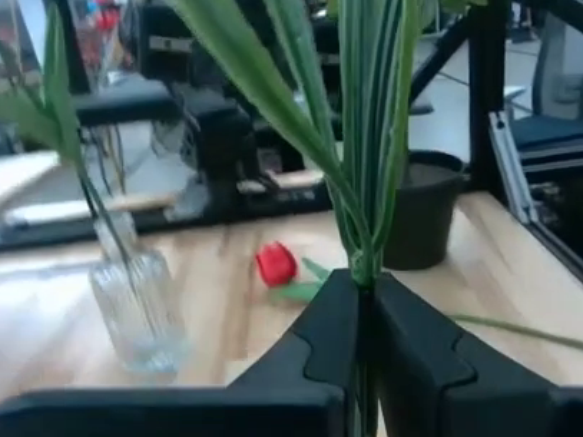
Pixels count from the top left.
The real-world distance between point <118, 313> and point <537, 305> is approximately 0.35m.
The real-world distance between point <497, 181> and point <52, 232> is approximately 0.62m.
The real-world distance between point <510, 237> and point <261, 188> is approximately 0.35m.
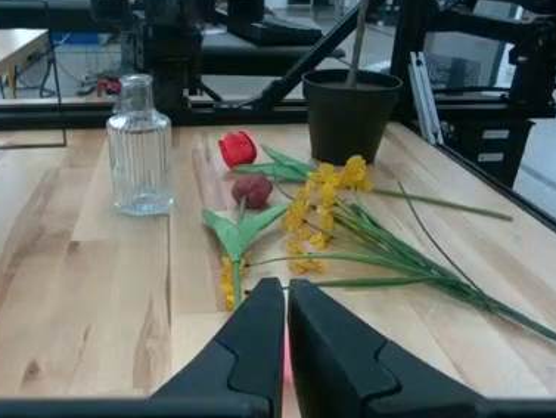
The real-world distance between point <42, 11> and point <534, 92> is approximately 1.08m.
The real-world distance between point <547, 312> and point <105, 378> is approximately 0.35m.
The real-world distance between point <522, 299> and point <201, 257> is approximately 0.28m.
